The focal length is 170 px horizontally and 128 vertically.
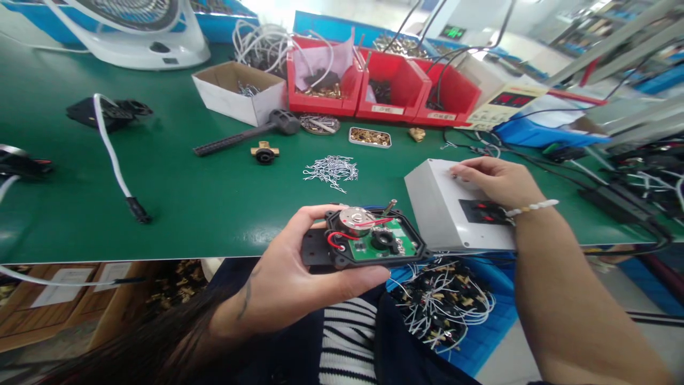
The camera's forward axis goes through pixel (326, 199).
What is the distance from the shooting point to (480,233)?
0.753 ft

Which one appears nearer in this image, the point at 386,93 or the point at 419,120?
the point at 419,120

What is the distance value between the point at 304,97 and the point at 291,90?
31mm

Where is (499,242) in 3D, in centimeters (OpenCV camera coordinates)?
(23.3, 7.7, 22.7)

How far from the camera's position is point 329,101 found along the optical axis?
0.386 m

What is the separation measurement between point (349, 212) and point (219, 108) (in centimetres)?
43.5

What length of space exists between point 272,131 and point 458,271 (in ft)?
3.638

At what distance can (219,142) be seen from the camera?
308mm

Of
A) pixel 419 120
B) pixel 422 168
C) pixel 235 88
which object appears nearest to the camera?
pixel 422 168

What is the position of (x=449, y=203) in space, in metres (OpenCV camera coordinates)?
(0.184, 0.009, 0.251)

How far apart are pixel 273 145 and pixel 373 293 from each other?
1.502 ft

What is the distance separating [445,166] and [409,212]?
0.402 feet

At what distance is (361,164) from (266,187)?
0.206m

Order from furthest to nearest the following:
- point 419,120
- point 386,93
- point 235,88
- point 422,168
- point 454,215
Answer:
point 386,93
point 419,120
point 235,88
point 422,168
point 454,215

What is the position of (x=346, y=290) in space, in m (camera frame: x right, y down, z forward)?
(0.012, 0.070, 0.097)

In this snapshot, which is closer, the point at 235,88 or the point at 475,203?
the point at 475,203

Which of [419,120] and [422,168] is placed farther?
[419,120]

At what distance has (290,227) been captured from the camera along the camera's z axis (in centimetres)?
12.9

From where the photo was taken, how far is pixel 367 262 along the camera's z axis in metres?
0.102

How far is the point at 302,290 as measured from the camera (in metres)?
0.103

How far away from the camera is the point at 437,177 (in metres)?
0.280

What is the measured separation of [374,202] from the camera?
318mm

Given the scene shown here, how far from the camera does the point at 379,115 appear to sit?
1.398ft
